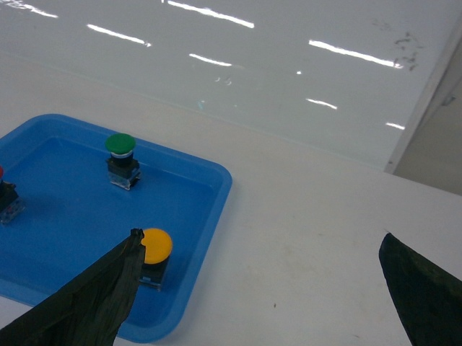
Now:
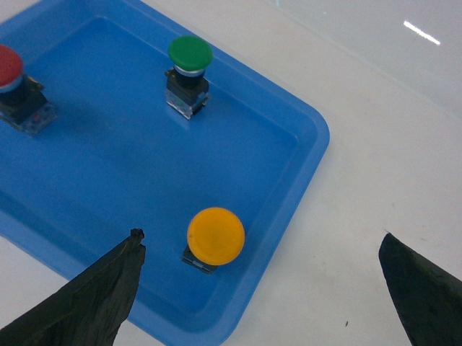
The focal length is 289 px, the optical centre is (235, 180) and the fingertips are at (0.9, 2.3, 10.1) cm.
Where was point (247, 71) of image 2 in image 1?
[167, 150]
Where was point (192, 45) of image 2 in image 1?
[121, 138]
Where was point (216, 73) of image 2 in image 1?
[145, 157]
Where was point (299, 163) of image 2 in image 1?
[213, 201]
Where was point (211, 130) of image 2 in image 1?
[146, 194]
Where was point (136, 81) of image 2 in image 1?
[85, 172]
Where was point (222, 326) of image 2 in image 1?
[172, 315]
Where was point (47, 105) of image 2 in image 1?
[18, 199]
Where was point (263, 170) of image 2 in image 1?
[189, 213]
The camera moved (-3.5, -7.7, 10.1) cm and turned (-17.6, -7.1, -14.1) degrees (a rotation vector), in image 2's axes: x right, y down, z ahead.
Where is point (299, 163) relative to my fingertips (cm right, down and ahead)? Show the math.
In image 1: (213, 201)
Lens distortion: small
Without the rotation = (213, 201) rotated by (17.6, 7.1, 14.1) degrees = (255, 110)
Shift in y = 110 - 163 = -53 px
Pixels from centre = 110 - 180 = -70 px
Depth = (focal length * move down - pixels from centre * move ahead) / shift = (289 * (-7.7) - (-70) * 10.1) / (-53) = (-2225.3 - (-707)) / (-53) = -1518.3 / (-53) = 28.6 cm
Right of the camera = (x - centre x) * depth / focal length = (299 - 235) * 28.6 / 289 = 6.3 cm
Down from the camera = (y - centre y) * depth / focal length = (163 - 180) * 28.6 / 289 = -1.7 cm
Offset = (right, down, depth) - fingertips = (6.3, -1.7, 28.6) - (0.9, 2.3, 10.1) = (5.4, -4.0, 18.5) cm
If I closed now, would that point be between the fingertips? no
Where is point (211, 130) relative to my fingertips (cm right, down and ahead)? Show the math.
In image 1: (146, 194)
Lens distortion: small
Without the rotation = (146, 194) rotated by (17.6, 7.1, 14.1) degrees = (191, 87)
Shift in y = 87 - 130 = -43 px
Pixels from centre = 87 - 180 = -93 px
Depth = (focal length * move down - pixels from centre * move ahead) / shift = (289 * (-7.7) - (-93) * 10.1) / (-43) = (-2225.3 - (-939.3)) / (-43) = -1286 / (-43) = 29.9 cm
Right of the camera = (x - centre x) * depth / focal length = (211 - 235) * 29.9 / 289 = -2.5 cm
Down from the camera = (y - centre y) * depth / focal length = (130 - 180) * 29.9 / 289 = -5.2 cm
Offset = (right, down, depth) - fingertips = (-2.5, -5.2, 29.9) - (0.9, 2.3, 10.1) = (-3.4, -7.5, 19.8) cm
If I closed now, would that point be between the fingertips? no
